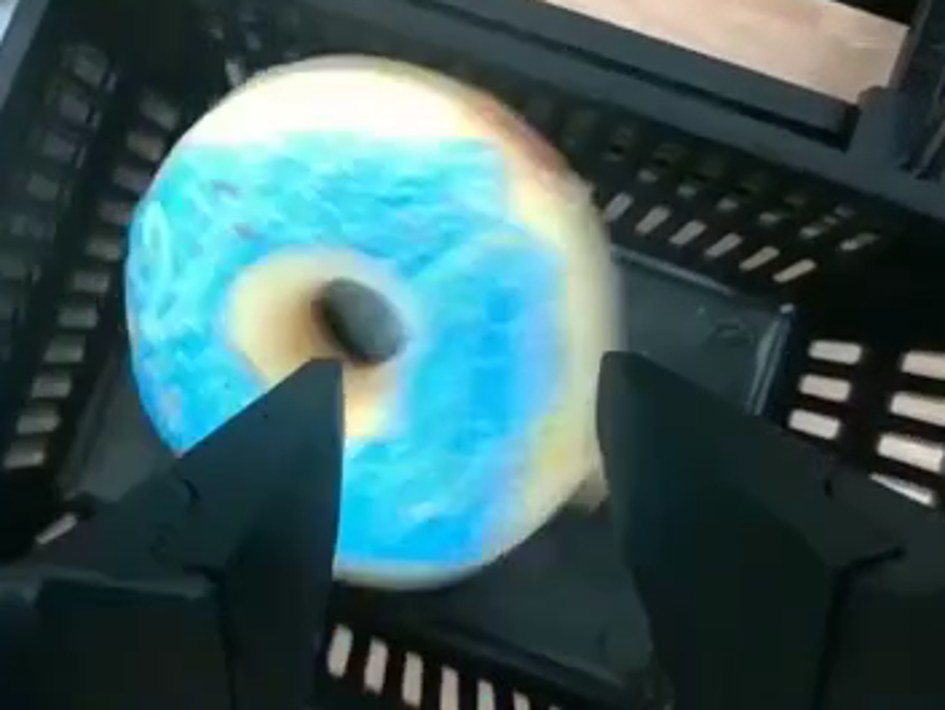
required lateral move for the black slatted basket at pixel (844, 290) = right
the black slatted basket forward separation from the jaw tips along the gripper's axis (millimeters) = 44
